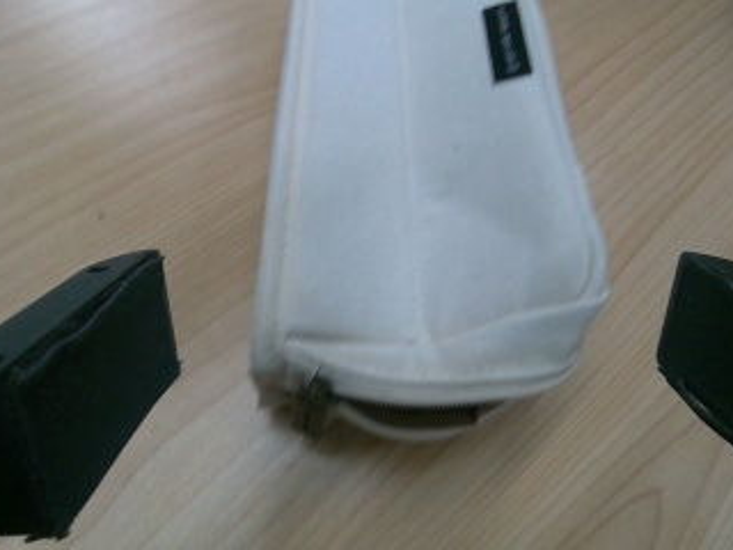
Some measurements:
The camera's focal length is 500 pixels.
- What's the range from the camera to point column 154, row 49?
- roughly 0.247m
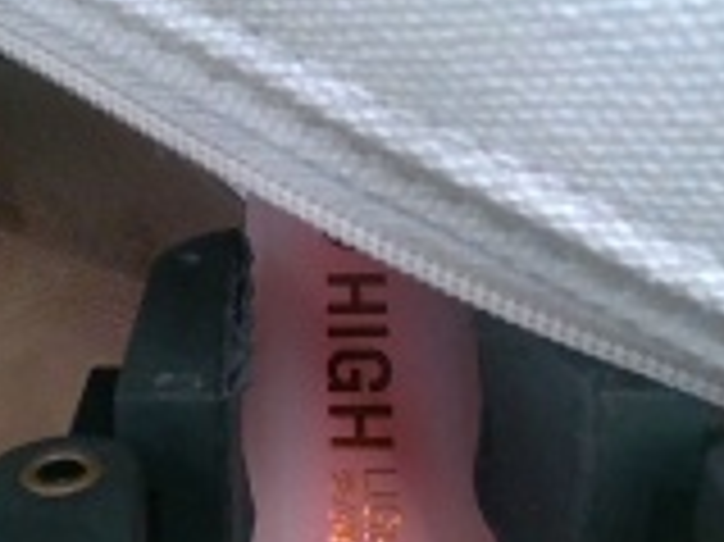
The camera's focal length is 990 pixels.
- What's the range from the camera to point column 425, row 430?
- roughly 0.088m
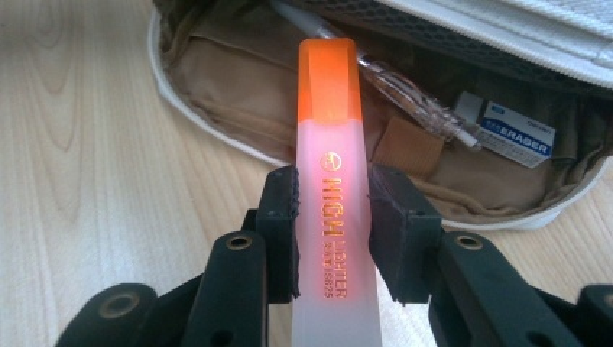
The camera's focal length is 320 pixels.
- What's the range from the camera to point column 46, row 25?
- roughly 0.192m
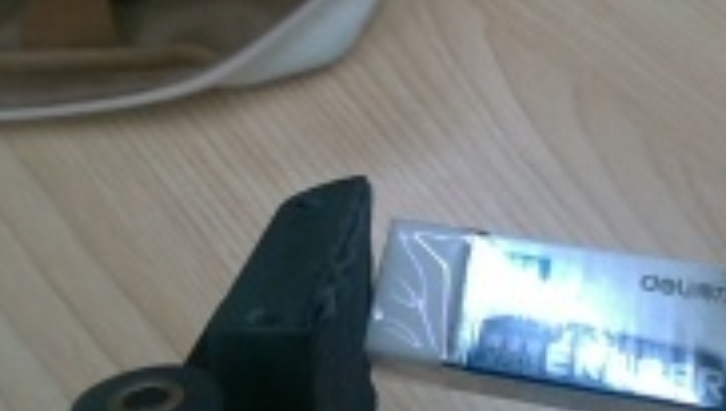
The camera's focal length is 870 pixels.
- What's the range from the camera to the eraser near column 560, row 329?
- roughly 0.081m
